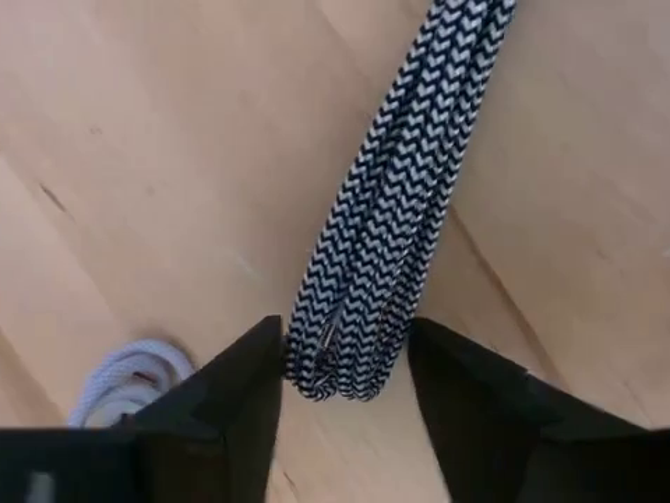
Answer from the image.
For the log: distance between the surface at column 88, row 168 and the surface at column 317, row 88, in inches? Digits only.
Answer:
2.5
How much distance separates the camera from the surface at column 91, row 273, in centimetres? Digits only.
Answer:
12.3
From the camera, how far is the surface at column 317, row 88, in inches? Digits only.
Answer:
4.1
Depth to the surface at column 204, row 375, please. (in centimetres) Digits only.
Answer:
7.1
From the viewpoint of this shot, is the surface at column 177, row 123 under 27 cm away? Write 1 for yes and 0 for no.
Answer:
1
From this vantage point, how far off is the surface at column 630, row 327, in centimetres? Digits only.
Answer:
10.7
